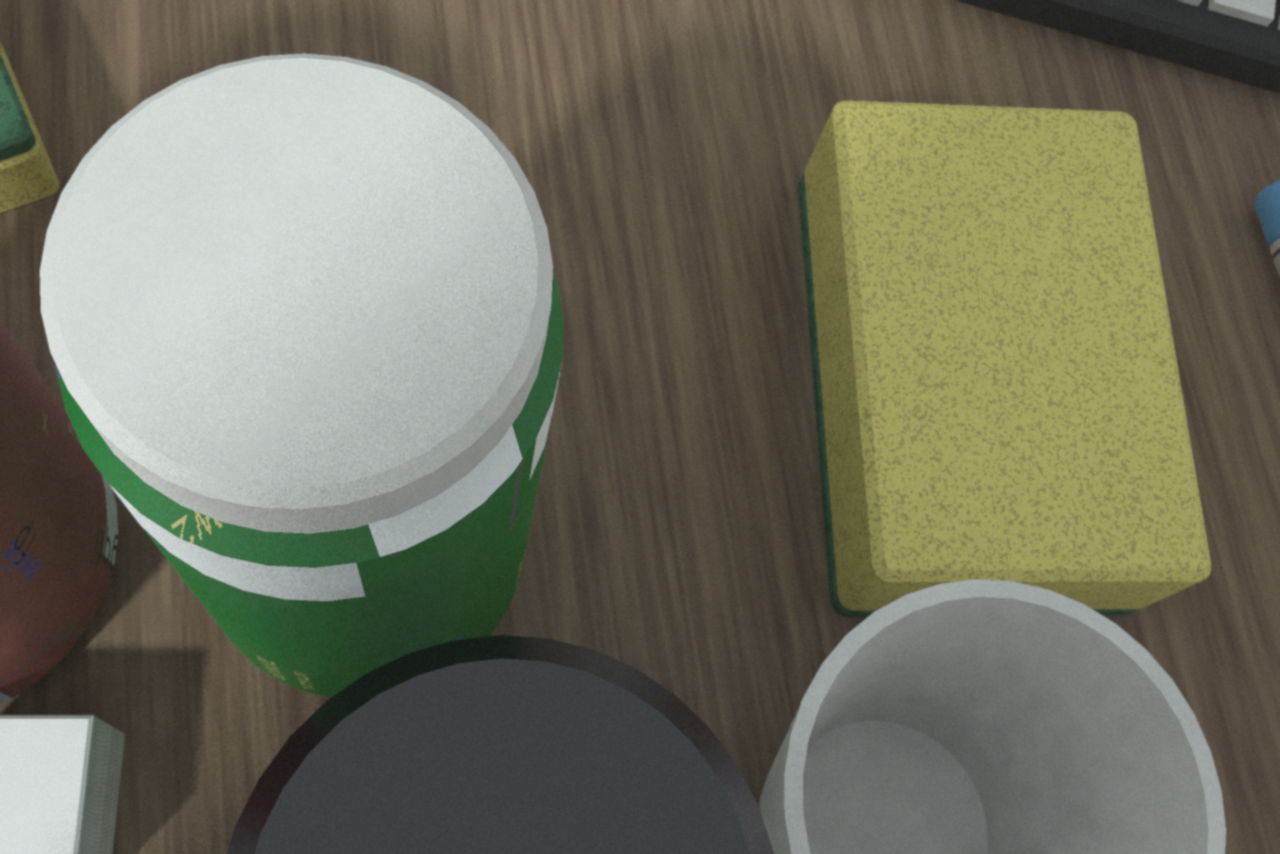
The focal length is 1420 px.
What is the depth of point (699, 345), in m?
0.331
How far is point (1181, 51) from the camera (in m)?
0.368
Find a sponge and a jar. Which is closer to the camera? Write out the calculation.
Sponge: at (994, 358), depth ≈ 29.8 cm
Jar: at (312, 354), depth ≈ 17.2 cm
Comparison: 17.2 < 29.8
Answer: jar
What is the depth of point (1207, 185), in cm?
36.4
